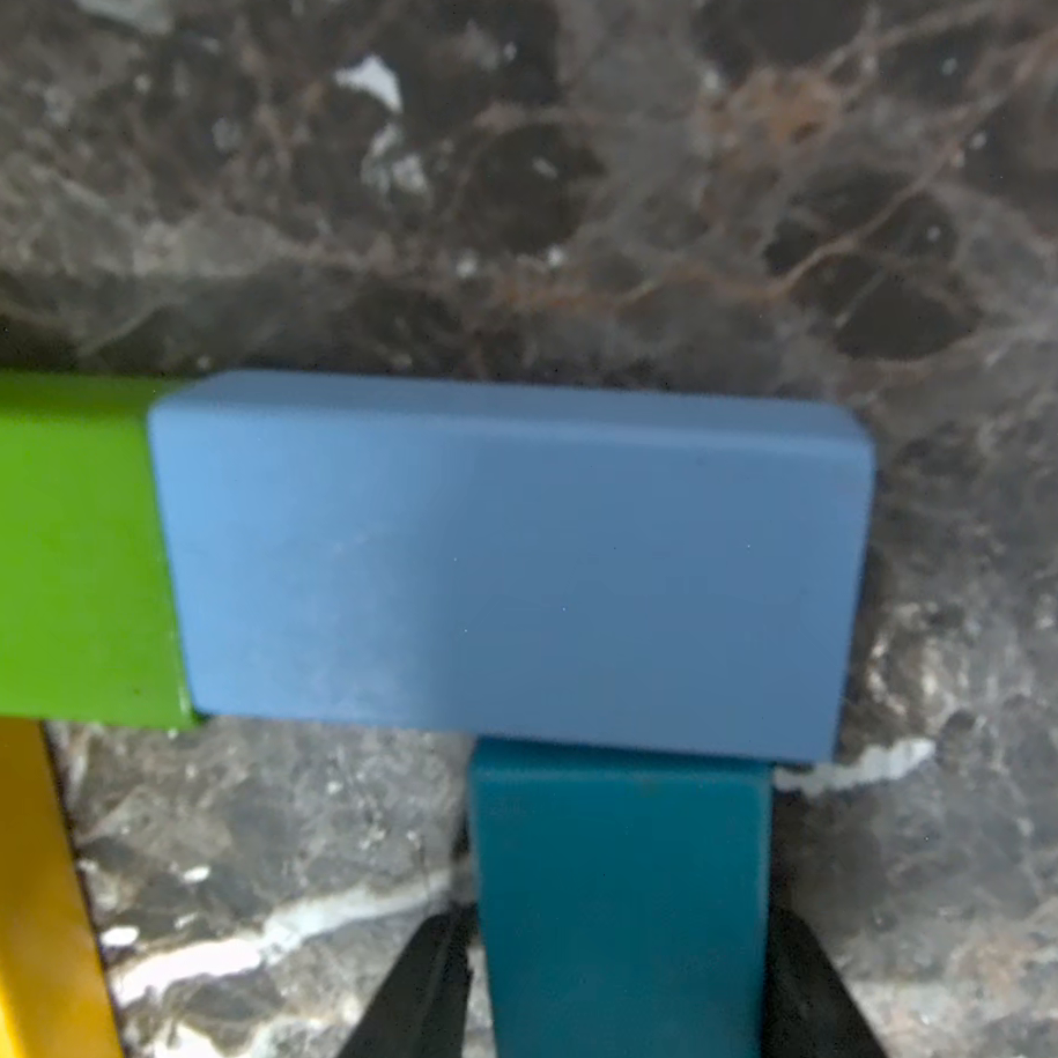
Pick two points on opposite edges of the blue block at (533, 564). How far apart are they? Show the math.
Physical size ≈ 5.9 cm
Opposite edges: (167, 542), (857, 585)
Apparent size = √((857 - 167)² + (585 - 542)²) = 691 px
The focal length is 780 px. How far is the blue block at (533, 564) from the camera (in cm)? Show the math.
Depth = focal length × physical size / apparent size = 780 × 5.9 / 691 = 6.7 cm
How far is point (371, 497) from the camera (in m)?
0.065
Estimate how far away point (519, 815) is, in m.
0.076
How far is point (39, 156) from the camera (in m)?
0.074
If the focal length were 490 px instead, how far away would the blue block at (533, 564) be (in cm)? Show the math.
Depth = focal length × physical size / apparent size = 490 × 5.9 / 691 = 4.2 cm
